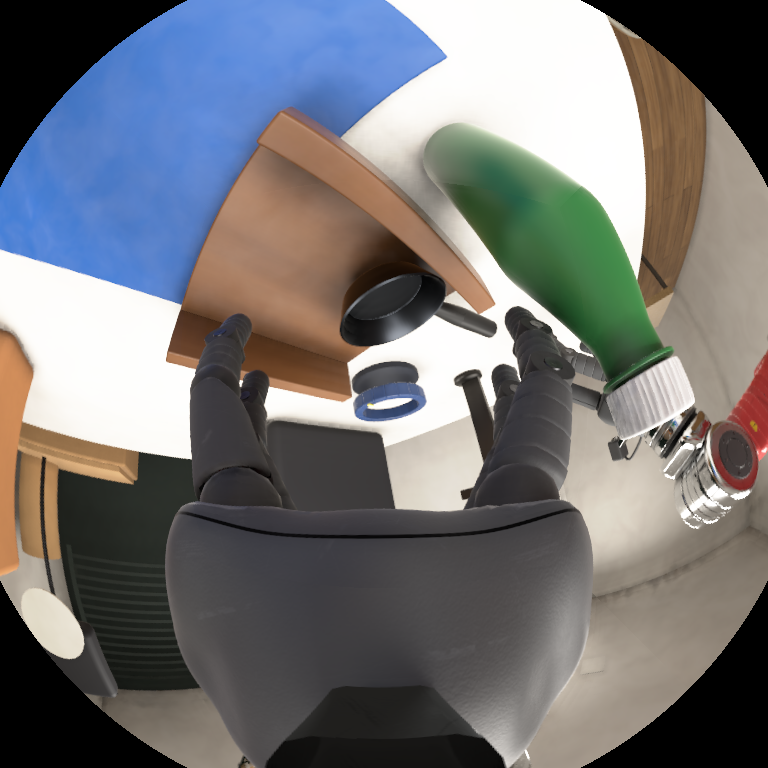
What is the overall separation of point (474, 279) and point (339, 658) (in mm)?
213

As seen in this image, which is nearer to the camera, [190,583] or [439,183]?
[190,583]

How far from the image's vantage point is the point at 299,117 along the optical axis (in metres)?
0.071

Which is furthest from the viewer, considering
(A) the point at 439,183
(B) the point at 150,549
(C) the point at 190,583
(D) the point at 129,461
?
(B) the point at 150,549

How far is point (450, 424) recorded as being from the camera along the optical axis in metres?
1.251

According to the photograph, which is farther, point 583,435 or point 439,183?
point 583,435

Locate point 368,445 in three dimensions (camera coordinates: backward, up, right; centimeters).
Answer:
(-69.2, -16.7, -4.2)

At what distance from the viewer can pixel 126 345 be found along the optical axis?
0.220m

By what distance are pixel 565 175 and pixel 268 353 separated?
278 mm

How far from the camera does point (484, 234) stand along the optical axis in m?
0.097

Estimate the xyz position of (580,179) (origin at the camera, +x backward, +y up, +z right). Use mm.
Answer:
(-136, 189, 181)

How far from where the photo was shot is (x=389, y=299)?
23.3 centimetres

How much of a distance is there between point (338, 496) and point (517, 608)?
1.930ft

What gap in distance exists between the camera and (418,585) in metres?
0.024

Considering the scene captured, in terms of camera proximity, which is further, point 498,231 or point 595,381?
point 595,381

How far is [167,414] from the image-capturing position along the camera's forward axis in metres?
0.418

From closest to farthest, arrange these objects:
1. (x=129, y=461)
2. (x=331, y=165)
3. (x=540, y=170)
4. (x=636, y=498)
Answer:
(x=540, y=170) < (x=331, y=165) < (x=129, y=461) < (x=636, y=498)

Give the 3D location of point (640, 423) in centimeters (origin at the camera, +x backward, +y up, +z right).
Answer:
(-4.8, -1.1, 7.4)

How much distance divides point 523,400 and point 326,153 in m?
0.131

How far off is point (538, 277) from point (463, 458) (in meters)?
1.198

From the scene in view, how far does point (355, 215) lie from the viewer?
6.21 inches

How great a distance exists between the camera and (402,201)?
118mm

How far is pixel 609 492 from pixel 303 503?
9.280ft
